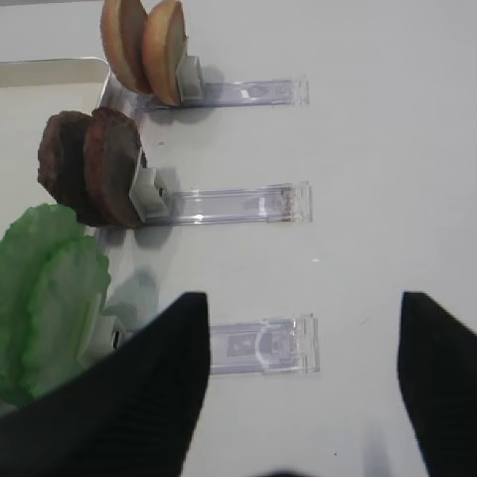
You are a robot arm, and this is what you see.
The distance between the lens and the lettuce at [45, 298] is 25 cm.
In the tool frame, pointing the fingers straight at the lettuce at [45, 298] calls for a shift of 13 cm left and 6 cm down.
